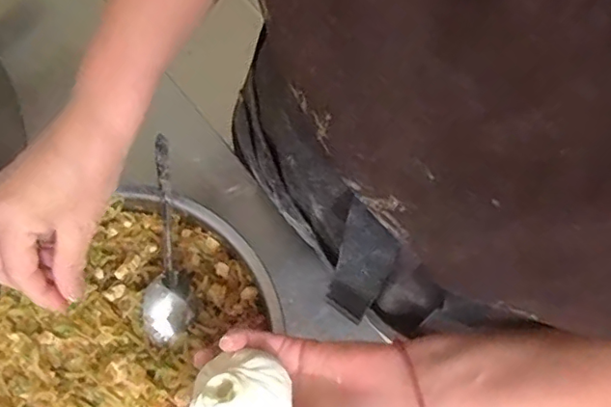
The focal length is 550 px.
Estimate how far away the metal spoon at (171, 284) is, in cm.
42.7
